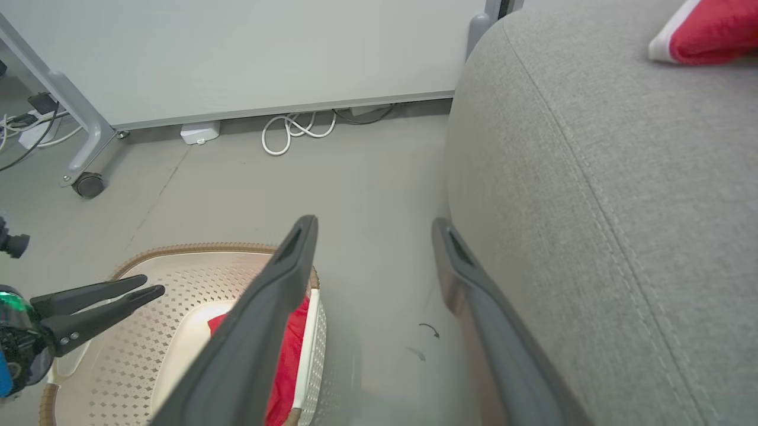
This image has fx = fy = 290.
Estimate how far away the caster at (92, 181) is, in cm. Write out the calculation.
Actual size ≈ 6.7 cm
Edge pixels: (79, 195), (100, 174)
Size in the image = √((100 − 79)² + (195 − 174)²) = 30 px
Depth = focal length × actual size ÷ size in the image = 290 × 6.7 ÷ 30 = 64.8 cm
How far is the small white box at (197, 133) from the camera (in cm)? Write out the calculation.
Actual size ≈ 10.0 cm
Edge pixels: (181, 135), (219, 131)
Size in the image = √((219 − 181)² + (135 − 131)²) = 38 px
Depth = focal length × actual size ÷ size in the image = 290 × 10.0 ÷ 38 = 76.3 cm
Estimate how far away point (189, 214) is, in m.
0.634
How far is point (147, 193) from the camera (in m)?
0.689
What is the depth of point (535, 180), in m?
0.197
